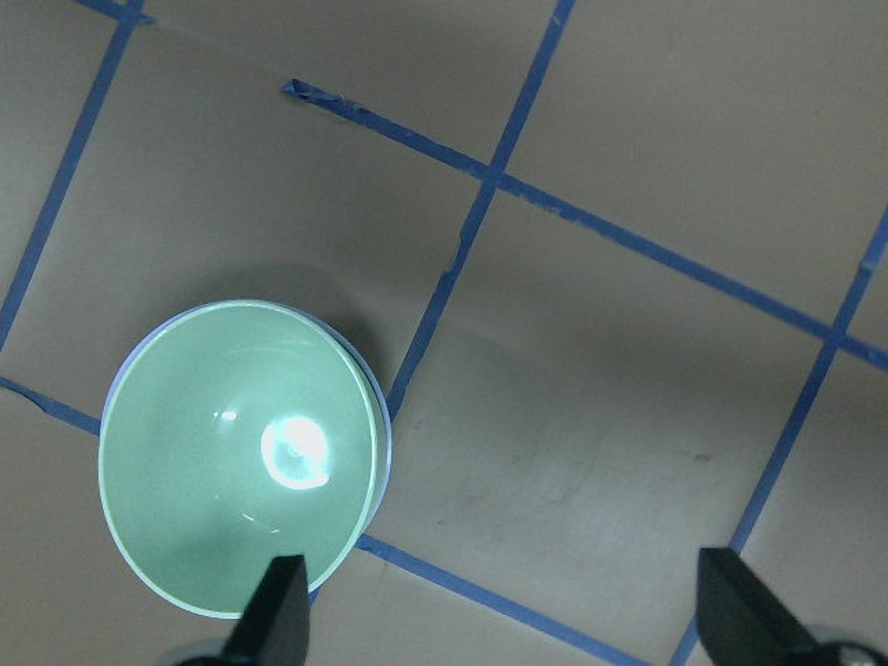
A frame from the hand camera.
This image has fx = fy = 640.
<question>Right or left: which way to slide the gripper toward the green bowl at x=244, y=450?</question>
<answer>left</answer>
<question>How far must I push the gripper forward so the fingertips line up with the green bowl? Measure in centimetres.</question>
<answer>22.7</answer>
